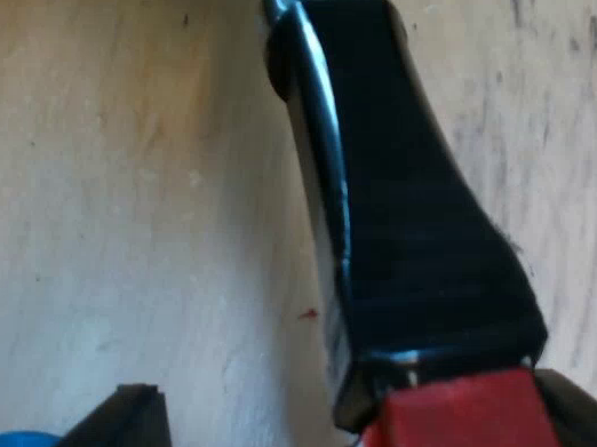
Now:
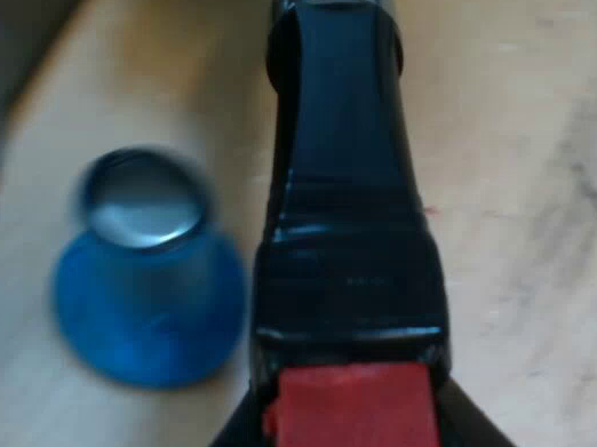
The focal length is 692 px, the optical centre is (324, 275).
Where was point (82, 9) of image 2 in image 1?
out of view
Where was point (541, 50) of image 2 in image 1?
hidden
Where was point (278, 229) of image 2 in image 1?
moved
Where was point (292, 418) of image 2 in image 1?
moved
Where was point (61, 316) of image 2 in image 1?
out of view
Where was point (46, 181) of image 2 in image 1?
out of view
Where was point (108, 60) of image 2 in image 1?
out of view
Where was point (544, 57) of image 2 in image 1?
hidden
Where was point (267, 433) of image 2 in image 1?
on the gripper
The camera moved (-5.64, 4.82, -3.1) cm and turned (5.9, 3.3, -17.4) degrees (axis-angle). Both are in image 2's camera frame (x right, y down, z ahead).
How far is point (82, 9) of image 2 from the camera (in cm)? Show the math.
Same point in image 1: out of view, so can't triangulate
Estimated depth: about 22.2 cm
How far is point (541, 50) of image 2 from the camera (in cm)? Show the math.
Same point in image 1: hidden, so can't triangulate
Estimated depth: about 26.0 cm
